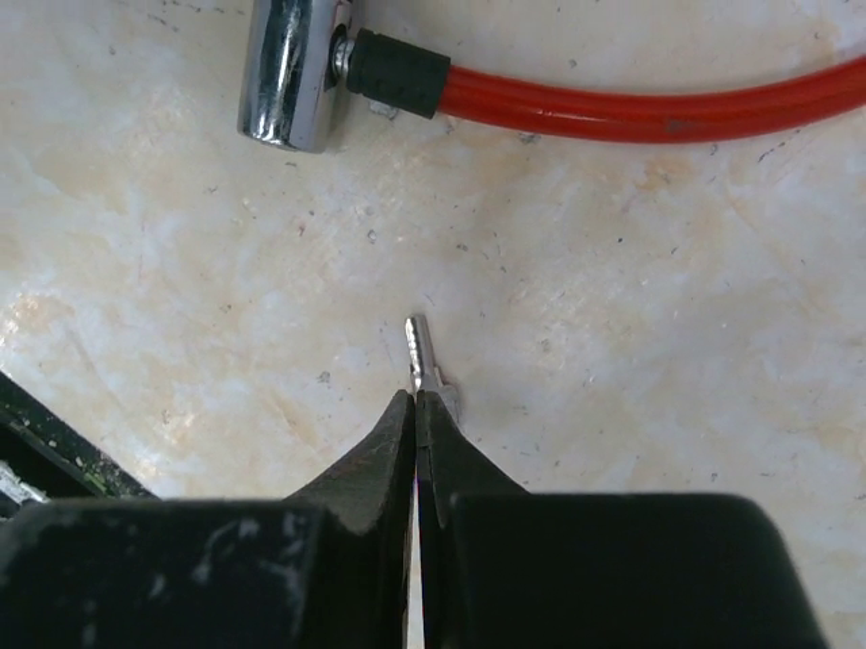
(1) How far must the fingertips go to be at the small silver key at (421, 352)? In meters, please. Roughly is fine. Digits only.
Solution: 0.03
